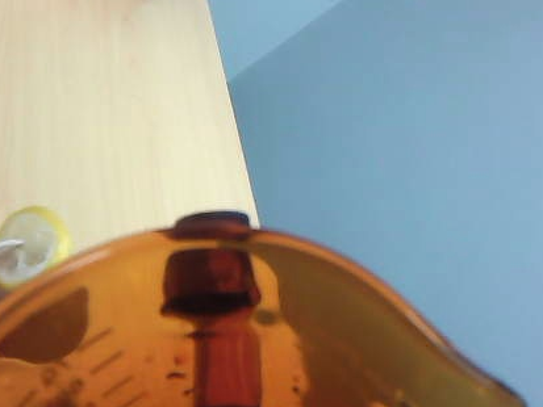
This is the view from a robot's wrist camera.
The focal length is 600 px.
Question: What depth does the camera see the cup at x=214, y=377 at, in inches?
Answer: From the viewpoint of this photo, the cup at x=214, y=377 is 3.5 inches away.

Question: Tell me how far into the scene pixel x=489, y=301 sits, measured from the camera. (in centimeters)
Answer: In this image, the depth of pixel x=489, y=301 is roughly 168.1 centimeters.

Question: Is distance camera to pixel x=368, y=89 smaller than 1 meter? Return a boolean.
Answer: false

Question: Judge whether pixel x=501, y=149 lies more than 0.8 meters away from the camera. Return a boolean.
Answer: true

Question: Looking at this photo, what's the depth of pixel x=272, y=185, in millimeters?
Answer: The estimated depth of pixel x=272, y=185 from the camera is 2370 millimeters.

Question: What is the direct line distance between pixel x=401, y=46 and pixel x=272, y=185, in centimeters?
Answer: Measured point to point, pixel x=401, y=46 and pixel x=272, y=185 are 73.0 centimeters apart.

